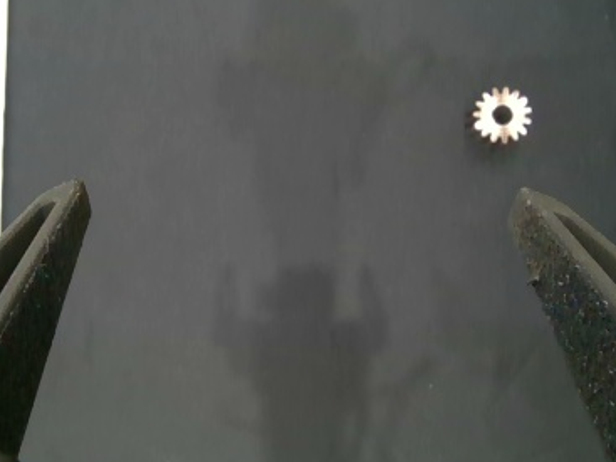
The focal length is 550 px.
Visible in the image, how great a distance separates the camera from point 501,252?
43.6 centimetres

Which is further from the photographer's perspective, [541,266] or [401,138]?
[401,138]

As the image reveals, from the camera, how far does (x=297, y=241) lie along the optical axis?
0.434 metres

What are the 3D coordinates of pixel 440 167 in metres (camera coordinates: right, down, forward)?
(0.102, -0.050, 0.437)

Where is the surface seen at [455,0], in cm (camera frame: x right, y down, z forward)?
(11.7, -18.4, 44.1)

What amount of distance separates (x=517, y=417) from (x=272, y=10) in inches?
14.62

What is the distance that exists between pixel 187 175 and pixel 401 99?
0.596 feet

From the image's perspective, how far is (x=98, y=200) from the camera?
16.99 inches

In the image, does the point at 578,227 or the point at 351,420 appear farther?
the point at 351,420

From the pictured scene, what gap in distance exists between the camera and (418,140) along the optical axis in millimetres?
438

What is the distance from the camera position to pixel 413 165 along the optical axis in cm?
43.7

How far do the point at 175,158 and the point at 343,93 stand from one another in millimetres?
145

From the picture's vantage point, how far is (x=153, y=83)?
0.435 metres

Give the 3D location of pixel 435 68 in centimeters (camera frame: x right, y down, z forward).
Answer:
(10.0, -12.9, 44.0)

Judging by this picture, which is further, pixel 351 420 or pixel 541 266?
pixel 351 420

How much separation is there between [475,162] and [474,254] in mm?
72

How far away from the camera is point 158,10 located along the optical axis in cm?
43.7

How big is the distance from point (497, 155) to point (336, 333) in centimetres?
18.7

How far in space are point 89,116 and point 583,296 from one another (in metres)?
0.417

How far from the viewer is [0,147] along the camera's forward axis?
41.8 cm

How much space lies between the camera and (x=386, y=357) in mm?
432
